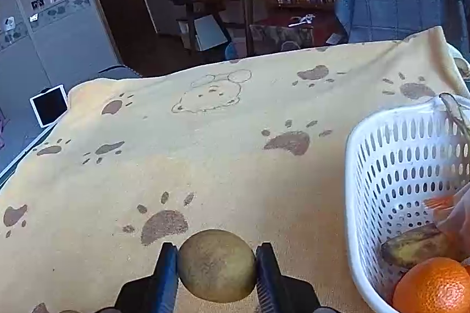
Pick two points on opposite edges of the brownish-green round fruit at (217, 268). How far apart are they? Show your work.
Physical span: about 2.6 cm
Endpoints: (217, 229), (217, 302)
Apparent span = 302 - 229 = 73 px
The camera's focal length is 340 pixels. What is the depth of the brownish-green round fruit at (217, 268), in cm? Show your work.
Distance from the camera = focal length * physical span / apparent span = 340 * 2.6 / 73 = 12.1 cm
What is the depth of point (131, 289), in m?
0.090
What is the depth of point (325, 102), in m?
0.367
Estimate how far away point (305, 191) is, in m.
0.276
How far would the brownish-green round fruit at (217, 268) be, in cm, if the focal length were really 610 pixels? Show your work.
Distance from the camera = focal length * physical span / apparent span = 610 * 2.6 / 73 = 21.7 cm
